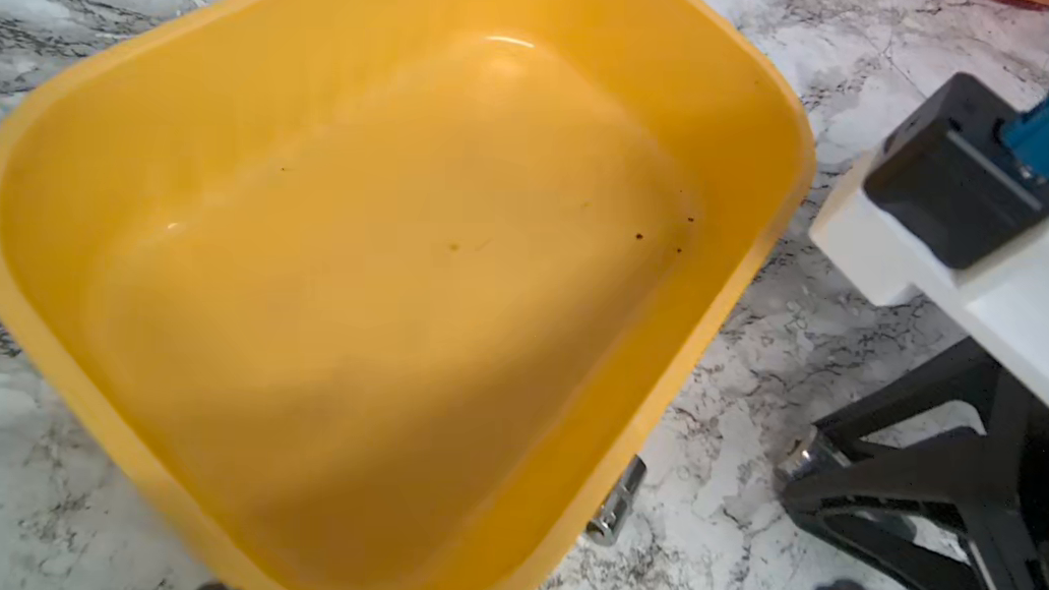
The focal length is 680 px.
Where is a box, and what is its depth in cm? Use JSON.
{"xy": [395, 260], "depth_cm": 23.2}
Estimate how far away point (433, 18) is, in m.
0.270
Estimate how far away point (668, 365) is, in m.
0.177
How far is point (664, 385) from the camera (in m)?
0.171
